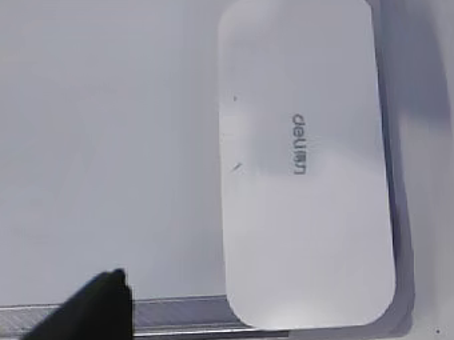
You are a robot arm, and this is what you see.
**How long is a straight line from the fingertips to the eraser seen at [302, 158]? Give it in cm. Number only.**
12.3

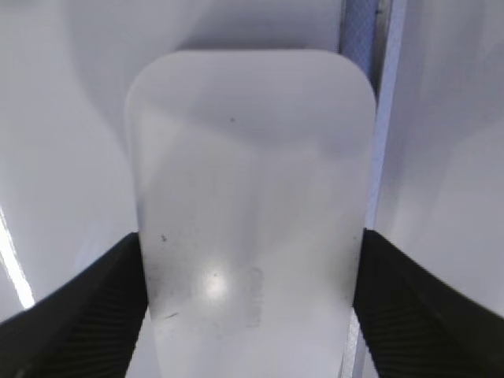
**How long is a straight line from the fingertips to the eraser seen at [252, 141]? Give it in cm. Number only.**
4.3

